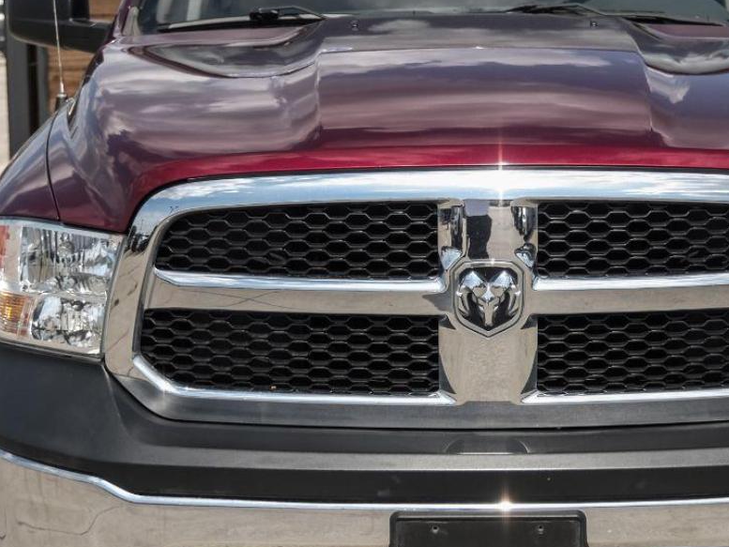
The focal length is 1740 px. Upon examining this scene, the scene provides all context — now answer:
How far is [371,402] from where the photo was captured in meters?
3.07

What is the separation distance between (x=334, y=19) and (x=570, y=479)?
1644 mm

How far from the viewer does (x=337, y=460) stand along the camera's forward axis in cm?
298

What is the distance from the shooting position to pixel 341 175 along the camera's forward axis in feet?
9.89

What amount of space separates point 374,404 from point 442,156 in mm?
452

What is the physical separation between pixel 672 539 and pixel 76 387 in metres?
1.09

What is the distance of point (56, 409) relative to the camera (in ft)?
10.3

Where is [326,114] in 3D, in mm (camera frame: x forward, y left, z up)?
(3174, 68, 289)

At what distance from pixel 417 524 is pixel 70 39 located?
88.3 inches

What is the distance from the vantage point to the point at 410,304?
3010mm

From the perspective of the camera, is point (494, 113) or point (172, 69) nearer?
point (494, 113)

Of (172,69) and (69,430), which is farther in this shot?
(172,69)

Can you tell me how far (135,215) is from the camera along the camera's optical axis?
10.2 ft

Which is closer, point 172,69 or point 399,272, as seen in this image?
point 399,272

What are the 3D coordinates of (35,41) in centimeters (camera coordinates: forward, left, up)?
(473, 88, 62)

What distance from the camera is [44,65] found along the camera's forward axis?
9894 mm

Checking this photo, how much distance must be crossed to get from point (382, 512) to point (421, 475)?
0.09 meters

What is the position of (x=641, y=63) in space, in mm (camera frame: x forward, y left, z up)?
(3473, -557, 423)

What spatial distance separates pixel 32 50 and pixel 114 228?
6.89 m

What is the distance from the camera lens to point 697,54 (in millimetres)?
3674

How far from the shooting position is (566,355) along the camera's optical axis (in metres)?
3.06
